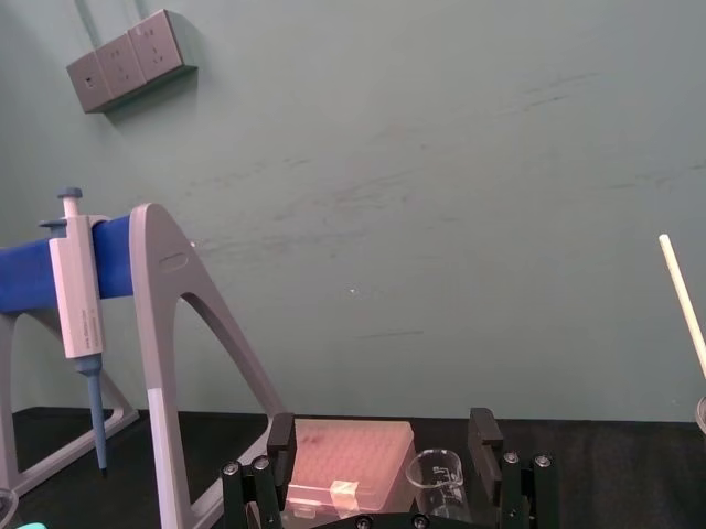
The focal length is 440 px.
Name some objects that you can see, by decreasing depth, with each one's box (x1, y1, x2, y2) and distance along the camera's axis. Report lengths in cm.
- electrical wall outlet: [67, 52, 115, 112]; 77.9 cm
- electrical wall outlet: [96, 34, 146, 98]; 74.6 cm
- electrical wall outlet: [128, 10, 194, 82]; 69.9 cm
- pipette stand: [0, 204, 286, 529]; 34.2 cm
- clear glass beaker: [406, 449, 470, 521]; 32.0 cm
- pink pipette tip box: [286, 419, 415, 528]; 31.7 cm

